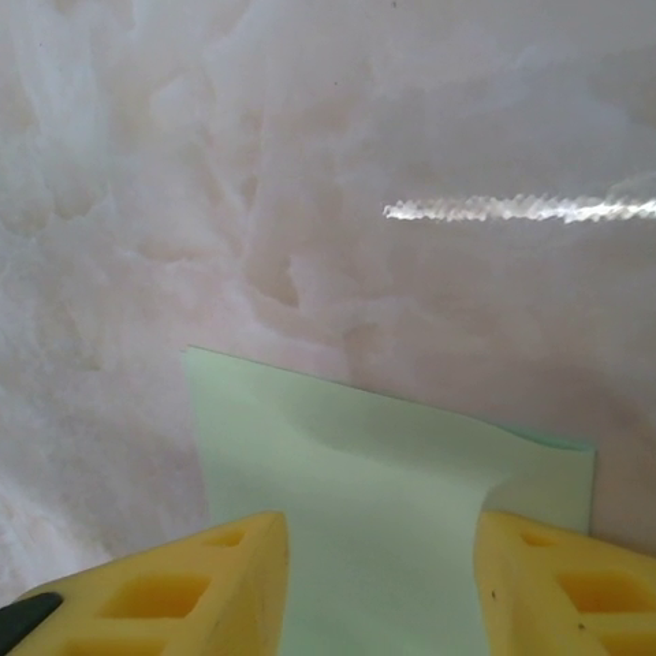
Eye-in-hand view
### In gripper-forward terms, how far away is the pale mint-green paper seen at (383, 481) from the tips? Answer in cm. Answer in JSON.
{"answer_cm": 1.1}

